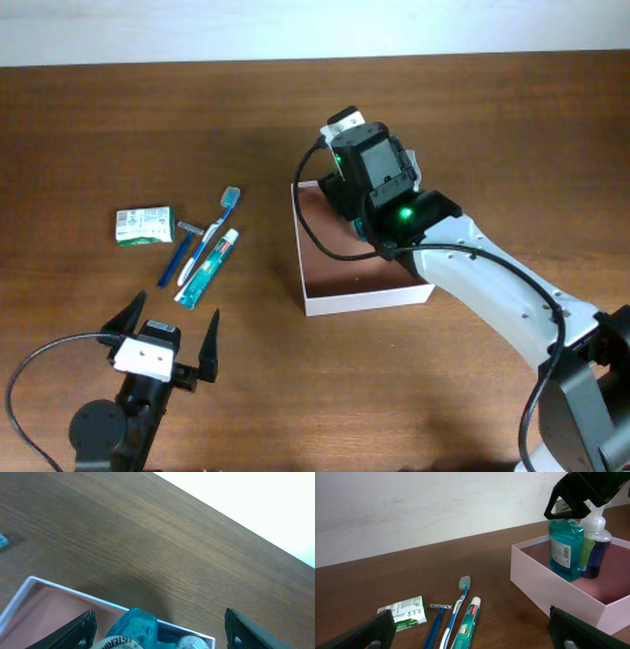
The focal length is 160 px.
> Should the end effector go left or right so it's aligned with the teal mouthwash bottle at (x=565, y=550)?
Should be right.
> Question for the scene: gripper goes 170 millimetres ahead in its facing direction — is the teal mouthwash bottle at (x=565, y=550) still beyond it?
Yep
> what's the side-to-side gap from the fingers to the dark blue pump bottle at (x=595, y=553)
I'd say 253 millimetres to the right.
